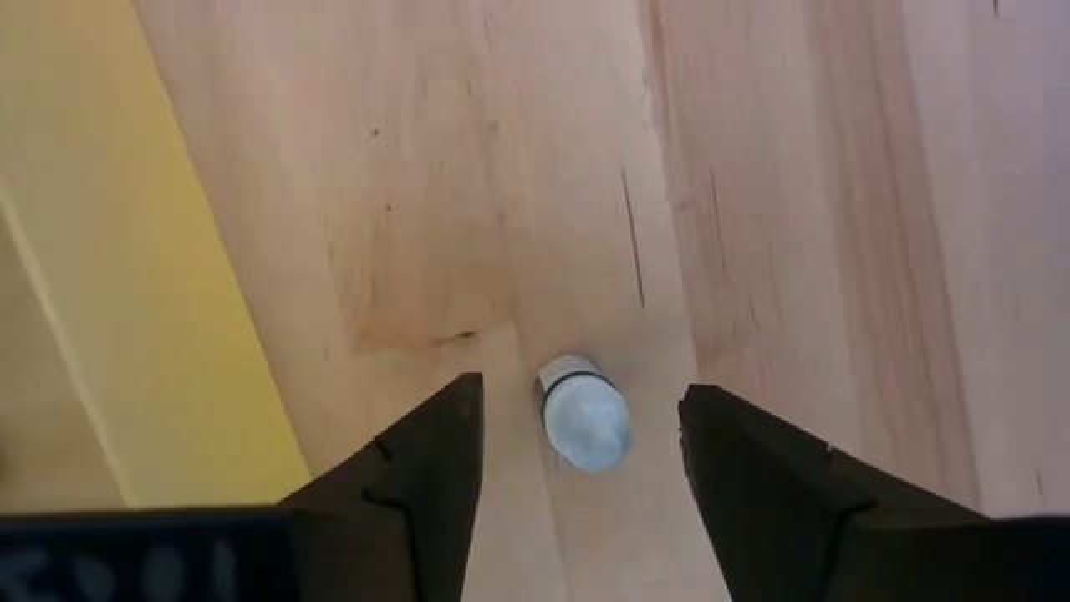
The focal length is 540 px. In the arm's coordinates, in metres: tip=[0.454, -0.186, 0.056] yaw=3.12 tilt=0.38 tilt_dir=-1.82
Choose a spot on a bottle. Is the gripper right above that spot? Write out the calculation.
Bottle: pixel (585, 408)
Where the gripper would land: (588, 400)
Offset right in the image ≈ -0.001 m
Offset up in the image ≈ -0.001 m
Image right, in the arm's axes = (cos(yaw), sin(yaw)) = (cos(3.12), sin(3.12)) = (-1.000, 0.022)
Image up, in the arm's axes = (-sin(yaw), cos(yaw)) = (-0.022, -1.000)
Move = offset right × image right + offset up × image up = -0.001 × (-1.000, 0.022) + (-0.001) × (-0.022, -1.000) = (0.001, 0.001) m
New position = tip + move = (0.454, -0.186) + (0.001, 0.001) = (0.455, -0.185) m
Distance to move = √(0.001² + 0.001²) = 0.001 m
Lined up (within 0.02 m)? 0.001 < 0.02, so yes
